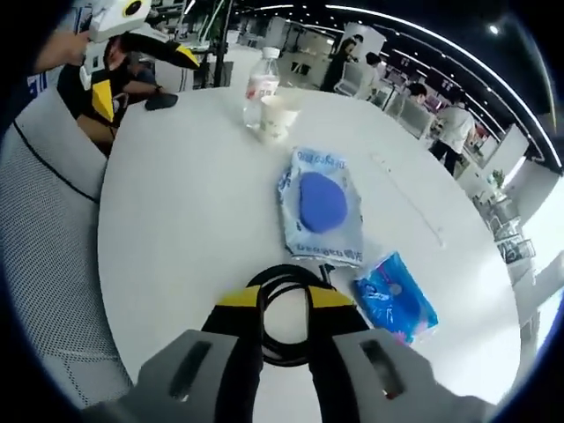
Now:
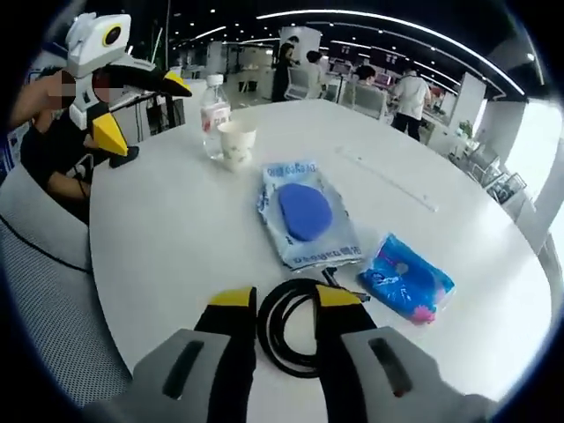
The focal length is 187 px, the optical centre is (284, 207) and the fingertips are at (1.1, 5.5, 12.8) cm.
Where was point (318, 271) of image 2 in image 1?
[316, 264]
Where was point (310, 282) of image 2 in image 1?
[305, 272]
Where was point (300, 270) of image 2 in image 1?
[300, 257]
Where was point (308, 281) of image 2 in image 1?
[304, 271]
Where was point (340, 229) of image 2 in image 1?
[350, 231]
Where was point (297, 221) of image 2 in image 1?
[311, 210]
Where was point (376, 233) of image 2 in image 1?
[382, 247]
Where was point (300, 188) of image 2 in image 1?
[324, 179]
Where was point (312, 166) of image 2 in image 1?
[342, 163]
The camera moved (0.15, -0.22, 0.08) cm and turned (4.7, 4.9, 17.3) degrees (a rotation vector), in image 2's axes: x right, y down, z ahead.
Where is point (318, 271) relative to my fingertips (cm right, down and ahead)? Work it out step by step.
Same point in image 1: (316, 264)
Lens distortion: small
Corrected for the turn = (316, 264) rotated by (-4.7, -4.9, -17.3) degrees = (319, 270)
Shift in x = 319 - 318 = 1 px, too small to triangulate
Depth by eye: about 21.5 cm
Right of the camera: about 4.1 cm
Down from the camera: about 7.7 cm
Offset = (right, down, depth) - fingertips = (4.1, 7.7, 21.5) - (1.1, 5.5, 12.8) = (3.0, 2.2, 8.7) cm
Between the fingers? no
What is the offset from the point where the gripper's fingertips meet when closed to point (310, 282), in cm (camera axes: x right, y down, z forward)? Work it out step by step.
Same point in image 1: (305, 272)
Lens distortion: small
Corrected for the turn = (305, 272) rotated by (-4.7, -4.9, -17.3) degrees = (311, 282)
Shift in x = 311 - 310 = 1 px, too small to triangulate
Depth by eye: about 19.2 cm
Right of the camera: about 2.8 cm
Down from the camera: about 8.2 cm
Offset = (right, down, depth) - fingertips = (2.8, 8.2, 19.2) - (1.1, 5.5, 12.8) = (1.7, 2.7, 6.4) cm
Between the fingers? no
